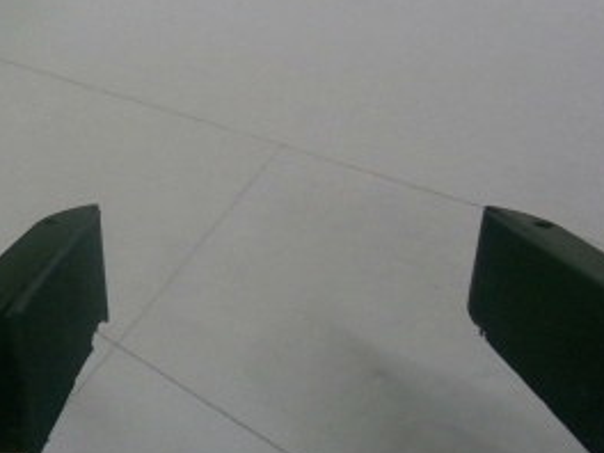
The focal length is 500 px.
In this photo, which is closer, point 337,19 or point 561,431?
point 561,431

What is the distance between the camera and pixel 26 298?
0.06m

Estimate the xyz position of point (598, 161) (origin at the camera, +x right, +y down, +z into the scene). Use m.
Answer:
(0.096, -0.022, 0.174)

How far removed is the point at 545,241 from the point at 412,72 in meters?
0.14

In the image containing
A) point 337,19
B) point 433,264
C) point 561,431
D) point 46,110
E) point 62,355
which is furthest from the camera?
point 337,19

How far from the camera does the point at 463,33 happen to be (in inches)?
9.02

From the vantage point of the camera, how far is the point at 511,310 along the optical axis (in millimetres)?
90

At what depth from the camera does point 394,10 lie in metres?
0.25

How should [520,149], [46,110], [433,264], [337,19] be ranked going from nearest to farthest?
[433,264], [520,149], [46,110], [337,19]

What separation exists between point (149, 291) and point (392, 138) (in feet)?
0.34

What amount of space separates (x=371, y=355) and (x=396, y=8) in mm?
184

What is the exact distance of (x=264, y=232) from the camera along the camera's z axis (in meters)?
0.16

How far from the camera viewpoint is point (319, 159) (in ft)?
0.60

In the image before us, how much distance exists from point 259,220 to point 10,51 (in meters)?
0.19

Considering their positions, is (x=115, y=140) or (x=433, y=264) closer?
(x=433, y=264)

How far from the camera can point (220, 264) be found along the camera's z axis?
154mm

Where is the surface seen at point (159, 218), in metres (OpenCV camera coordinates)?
(-0.050, -0.003, 0.168)

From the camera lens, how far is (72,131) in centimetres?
20.2

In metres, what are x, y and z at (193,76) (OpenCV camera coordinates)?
(-0.050, -0.069, 0.221)

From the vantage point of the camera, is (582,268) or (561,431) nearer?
(582,268)

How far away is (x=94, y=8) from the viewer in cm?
27.5

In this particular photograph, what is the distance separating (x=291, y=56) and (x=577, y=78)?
11.5cm

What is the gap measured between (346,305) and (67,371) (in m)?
0.08
